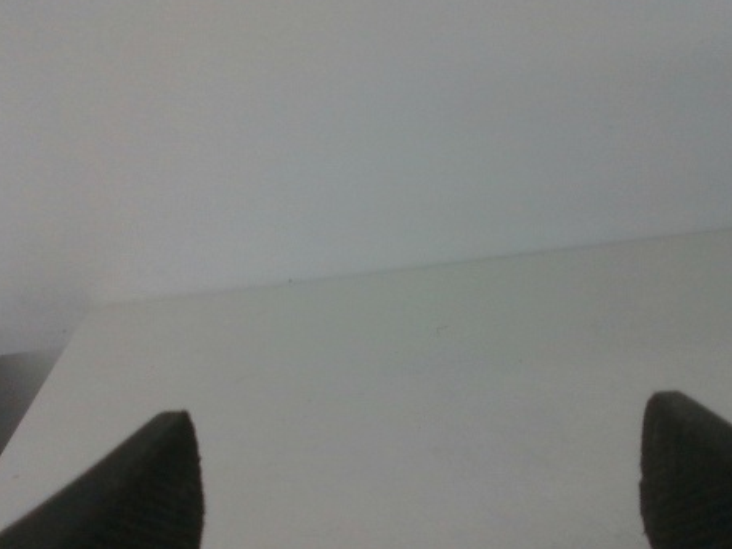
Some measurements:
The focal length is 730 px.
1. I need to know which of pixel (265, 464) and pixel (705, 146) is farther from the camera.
pixel (705, 146)
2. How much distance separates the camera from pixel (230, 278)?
667 mm
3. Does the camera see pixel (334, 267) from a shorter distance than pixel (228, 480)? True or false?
false
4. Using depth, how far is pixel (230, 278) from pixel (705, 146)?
448 mm
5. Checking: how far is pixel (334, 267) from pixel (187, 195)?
144 mm
